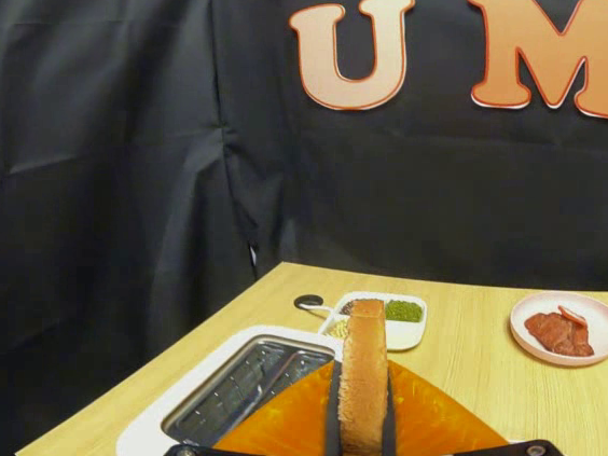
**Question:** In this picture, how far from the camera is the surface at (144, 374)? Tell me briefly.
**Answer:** 46.6 cm from the camera.

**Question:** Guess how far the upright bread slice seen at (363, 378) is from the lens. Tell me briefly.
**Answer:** Somewhere near 11.2 cm.

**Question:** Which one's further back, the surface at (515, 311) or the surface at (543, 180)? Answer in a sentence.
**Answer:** The surface at (543, 180) sits farther back.

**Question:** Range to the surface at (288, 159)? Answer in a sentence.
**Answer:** It's 98.6 cm away.

